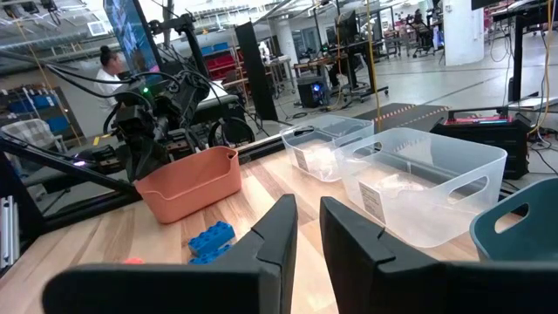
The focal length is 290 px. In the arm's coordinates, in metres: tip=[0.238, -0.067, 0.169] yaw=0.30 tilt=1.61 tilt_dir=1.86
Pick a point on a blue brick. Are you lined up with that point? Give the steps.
Blue brick: at (218, 235)
Going straight down, the gripper lands: below the picture
Offset right in the picture ≈ -0.153 m
Offset up in the picture ≈ 0.274 m
Picture right, in the arm's axes = (cos(yaw), sin(yaw)) = (cos(0.30), sin(0.30)) = (0.955, 0.296)
Picture up, in the arm's axes = (-sin(yaw), cos(yaw)) = (-0.296, 0.955)
Move = offset right * picture right + offset up * picture up = -0.153 * (0.955, 0.296) + 0.274 * (-0.296, 0.955) = (-0.227, 0.216) m
New position = tip + move = (0.238, -0.067) + (-0.227, 0.216) = (0.011, 0.149) m
Distance to move = sqrt((-0.227)^2 + 0.216^2) = 0.313 m
Lined up (within 0.02 m)? 0.313 >= 0.02, so no
